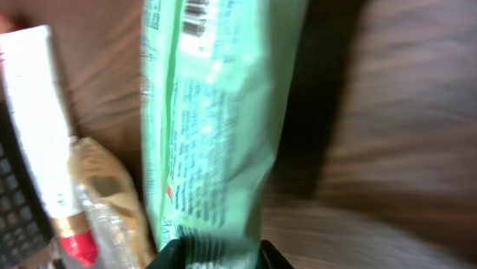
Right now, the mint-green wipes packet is 6.7 centimeters from the gripper tips.
